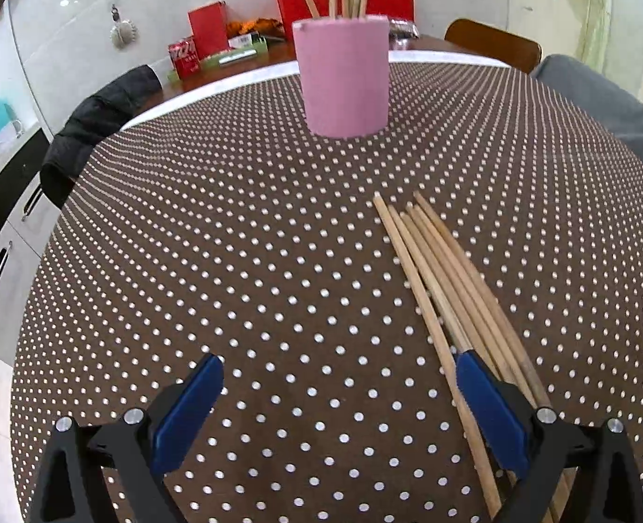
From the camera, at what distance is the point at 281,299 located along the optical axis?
0.150 m

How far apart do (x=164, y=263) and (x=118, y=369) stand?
79 millimetres

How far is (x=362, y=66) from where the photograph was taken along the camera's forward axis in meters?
0.186

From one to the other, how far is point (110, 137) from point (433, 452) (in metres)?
0.575

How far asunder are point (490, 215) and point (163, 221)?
0.802 ft

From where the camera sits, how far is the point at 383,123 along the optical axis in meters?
0.240

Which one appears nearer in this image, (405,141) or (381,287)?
(381,287)

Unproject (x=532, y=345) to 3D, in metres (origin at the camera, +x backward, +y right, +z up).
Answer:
(-0.113, 0.108, -0.042)

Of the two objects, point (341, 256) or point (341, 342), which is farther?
point (341, 256)

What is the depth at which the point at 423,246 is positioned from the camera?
15.7 cm

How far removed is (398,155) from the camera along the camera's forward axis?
0.217 meters

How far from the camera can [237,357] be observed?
0.134m

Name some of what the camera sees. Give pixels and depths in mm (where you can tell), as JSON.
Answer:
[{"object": "tablecloth", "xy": [242, 241], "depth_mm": 179}, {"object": "black jacket", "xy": [99, 116]}, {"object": "pink cup", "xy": [344, 73], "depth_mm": 191}]

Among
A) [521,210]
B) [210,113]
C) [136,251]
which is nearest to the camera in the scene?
[521,210]

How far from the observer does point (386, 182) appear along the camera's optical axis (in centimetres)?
19.8

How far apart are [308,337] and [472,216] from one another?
0.425 feet

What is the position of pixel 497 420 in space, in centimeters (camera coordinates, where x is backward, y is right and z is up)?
(-6.6, 5.4, -4.9)

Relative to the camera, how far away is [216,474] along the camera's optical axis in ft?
0.322
